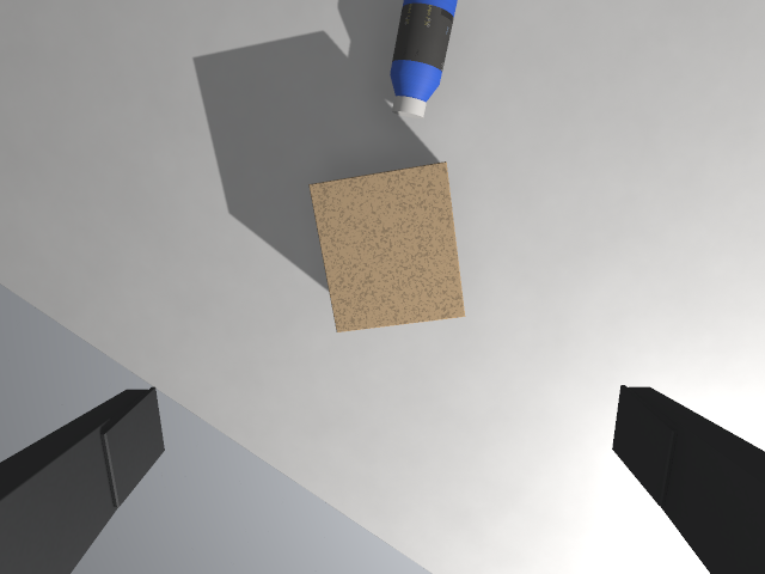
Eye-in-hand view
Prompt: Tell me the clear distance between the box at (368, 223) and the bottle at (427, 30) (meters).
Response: 0.04

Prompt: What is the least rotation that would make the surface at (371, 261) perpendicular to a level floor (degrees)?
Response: 90

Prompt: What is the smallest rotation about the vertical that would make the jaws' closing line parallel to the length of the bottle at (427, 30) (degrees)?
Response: 78

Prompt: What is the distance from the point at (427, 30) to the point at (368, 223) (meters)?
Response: 0.17

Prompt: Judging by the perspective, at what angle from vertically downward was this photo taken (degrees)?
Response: 15

